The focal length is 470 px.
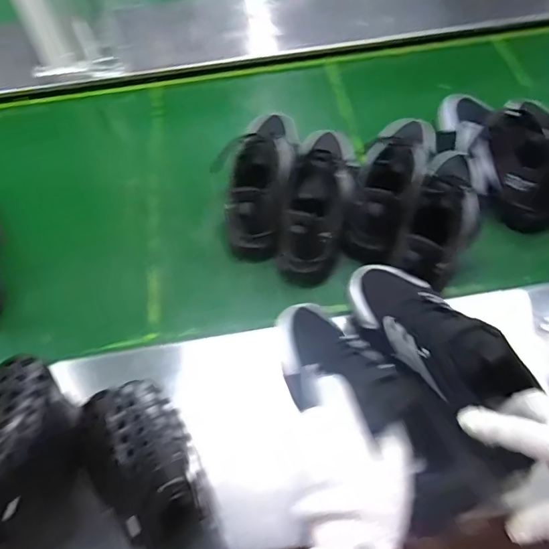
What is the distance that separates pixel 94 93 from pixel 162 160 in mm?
296

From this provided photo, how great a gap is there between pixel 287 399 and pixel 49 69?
30.46 inches

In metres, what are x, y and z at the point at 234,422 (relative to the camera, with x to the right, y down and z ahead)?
(-0.045, 0.168, 0.537)

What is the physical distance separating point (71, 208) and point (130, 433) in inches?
16.33

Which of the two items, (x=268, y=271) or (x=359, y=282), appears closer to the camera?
(x=359, y=282)

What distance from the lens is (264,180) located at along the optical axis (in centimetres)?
62.2

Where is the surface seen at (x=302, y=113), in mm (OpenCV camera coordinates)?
(54, -308, 901)

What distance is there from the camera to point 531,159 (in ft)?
2.081

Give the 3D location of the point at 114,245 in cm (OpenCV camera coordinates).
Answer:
(-23.4, -4.3, 69.2)

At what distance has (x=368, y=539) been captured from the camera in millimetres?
347

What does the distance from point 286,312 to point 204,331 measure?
0.135 m

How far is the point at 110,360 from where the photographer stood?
0.548 meters

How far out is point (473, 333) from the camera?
449mm

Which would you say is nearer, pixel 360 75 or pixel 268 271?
pixel 268 271

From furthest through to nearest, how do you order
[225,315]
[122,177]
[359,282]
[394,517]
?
[122,177], [225,315], [359,282], [394,517]

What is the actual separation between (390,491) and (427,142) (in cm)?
53.6

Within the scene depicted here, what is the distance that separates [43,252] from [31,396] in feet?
1.073

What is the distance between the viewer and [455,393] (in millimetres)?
446

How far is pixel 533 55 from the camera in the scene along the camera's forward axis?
1.145m

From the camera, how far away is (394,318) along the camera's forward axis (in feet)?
1.623

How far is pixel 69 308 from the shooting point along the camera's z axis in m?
0.645

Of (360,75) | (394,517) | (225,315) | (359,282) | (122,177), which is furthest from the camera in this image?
(360,75)

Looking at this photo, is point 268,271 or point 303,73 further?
point 303,73
